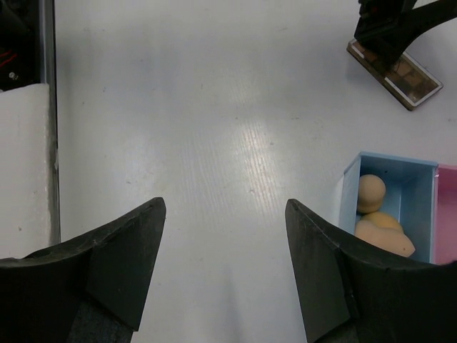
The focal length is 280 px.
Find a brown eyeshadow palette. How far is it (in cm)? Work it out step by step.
Location: (407, 80)
Edge pixels: (379, 81), (406, 53)
Size in the image = sqrt((406 - 379)**2 + (81 - 53)**2) = 39 px
Actual size ~ 5.6 cm
Depth = focal length * actual size / size in the image = 280 * 5.6 / 39 = 40.2 cm
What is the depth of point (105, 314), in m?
0.084
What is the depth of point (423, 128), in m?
0.362
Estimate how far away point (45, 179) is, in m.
0.413
